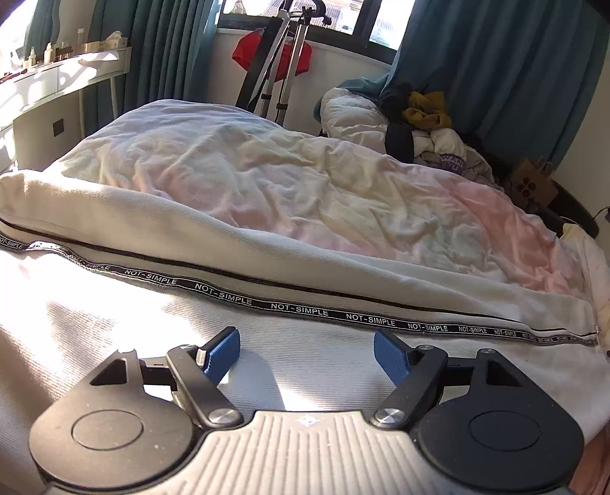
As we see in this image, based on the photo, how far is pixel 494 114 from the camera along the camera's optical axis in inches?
47.93

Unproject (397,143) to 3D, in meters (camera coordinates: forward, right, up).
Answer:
(0.970, 0.333, 0.461)

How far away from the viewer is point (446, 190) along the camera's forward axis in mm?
483

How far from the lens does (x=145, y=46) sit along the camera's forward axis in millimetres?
1016

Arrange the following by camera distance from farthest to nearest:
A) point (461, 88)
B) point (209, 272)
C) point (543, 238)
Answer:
1. point (461, 88)
2. point (543, 238)
3. point (209, 272)

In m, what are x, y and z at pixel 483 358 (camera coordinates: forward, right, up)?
(0.084, 0.063, -0.033)

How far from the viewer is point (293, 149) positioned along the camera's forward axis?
1.435ft

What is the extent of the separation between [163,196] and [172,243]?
109 millimetres

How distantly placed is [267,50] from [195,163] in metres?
0.57

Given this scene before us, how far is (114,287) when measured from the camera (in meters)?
0.15

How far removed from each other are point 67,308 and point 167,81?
1.60 meters

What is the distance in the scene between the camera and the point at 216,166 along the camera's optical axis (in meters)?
0.34

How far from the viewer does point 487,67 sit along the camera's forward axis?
1040 mm

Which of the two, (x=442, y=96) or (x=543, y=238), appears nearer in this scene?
(x=543, y=238)

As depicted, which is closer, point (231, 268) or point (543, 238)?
point (231, 268)

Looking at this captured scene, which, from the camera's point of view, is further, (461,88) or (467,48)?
(461,88)

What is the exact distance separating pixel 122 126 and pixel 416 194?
1.696 feet

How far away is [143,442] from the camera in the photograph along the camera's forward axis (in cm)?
4.5

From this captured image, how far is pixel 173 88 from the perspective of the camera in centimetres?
122.4

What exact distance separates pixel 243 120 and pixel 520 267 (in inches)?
22.83

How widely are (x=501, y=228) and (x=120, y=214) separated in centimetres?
60.6

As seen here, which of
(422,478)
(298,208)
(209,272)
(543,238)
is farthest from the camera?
(543,238)

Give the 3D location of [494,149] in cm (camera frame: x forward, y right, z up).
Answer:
(138.1, 115.0, 72.1)
